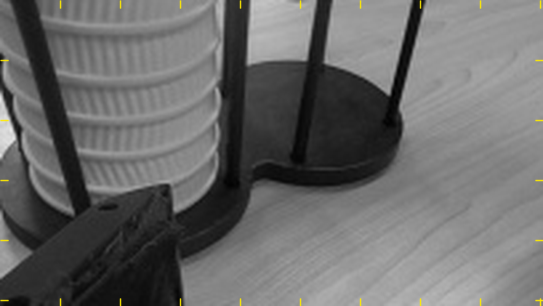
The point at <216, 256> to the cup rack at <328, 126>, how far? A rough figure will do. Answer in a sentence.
The vector from the point at <216, 256> to the cup rack at <328, 126> has a length of 102 millimetres.
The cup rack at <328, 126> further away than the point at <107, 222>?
Yes.
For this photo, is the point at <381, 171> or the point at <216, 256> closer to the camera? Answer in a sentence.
Of the point at <381, 171> and the point at <216, 256>, the shallower in depth is the point at <216, 256>.
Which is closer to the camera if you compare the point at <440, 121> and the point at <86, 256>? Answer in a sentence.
Of the point at <440, 121> and the point at <86, 256>, nearest the camera position is the point at <86, 256>.
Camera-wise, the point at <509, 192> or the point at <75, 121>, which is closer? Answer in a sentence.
Measured from the camera, the closer of the point at <509, 192> and the point at <75, 121> is the point at <75, 121>.
